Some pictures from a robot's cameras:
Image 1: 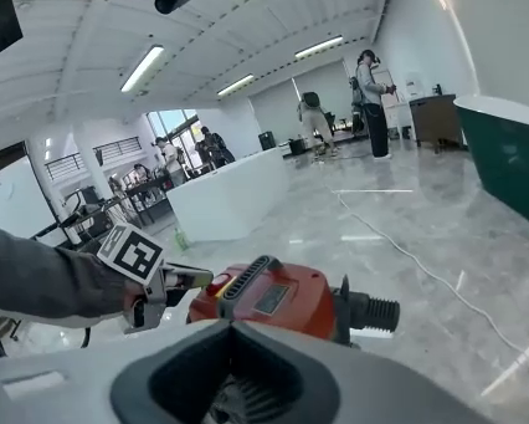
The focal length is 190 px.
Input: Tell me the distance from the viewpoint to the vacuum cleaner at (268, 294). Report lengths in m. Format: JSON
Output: {"value_m": 0.3}
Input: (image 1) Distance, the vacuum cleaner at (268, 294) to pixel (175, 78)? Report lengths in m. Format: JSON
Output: {"value_m": 5.0}
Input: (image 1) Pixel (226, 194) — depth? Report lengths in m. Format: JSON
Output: {"value_m": 1.4}
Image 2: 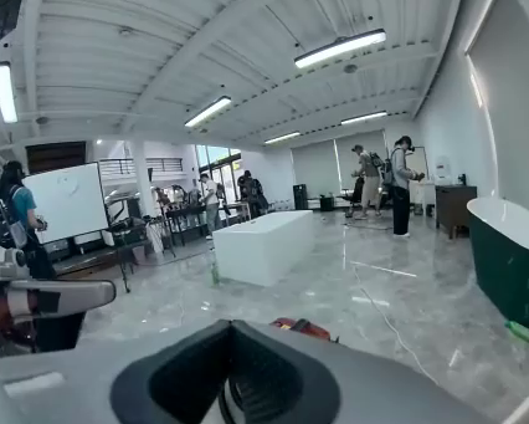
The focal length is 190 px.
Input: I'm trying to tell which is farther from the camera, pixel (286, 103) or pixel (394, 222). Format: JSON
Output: {"value": "pixel (286, 103)"}
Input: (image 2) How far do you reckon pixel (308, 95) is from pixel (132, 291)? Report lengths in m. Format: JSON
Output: {"value_m": 4.8}
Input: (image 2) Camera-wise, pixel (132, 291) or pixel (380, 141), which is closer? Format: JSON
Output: {"value": "pixel (132, 291)"}
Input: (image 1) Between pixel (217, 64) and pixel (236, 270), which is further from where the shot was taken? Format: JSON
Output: {"value": "pixel (217, 64)"}
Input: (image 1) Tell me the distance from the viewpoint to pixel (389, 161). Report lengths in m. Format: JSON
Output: {"value_m": 2.5}
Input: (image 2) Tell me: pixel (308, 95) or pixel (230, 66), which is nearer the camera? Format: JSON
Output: {"value": "pixel (230, 66)"}
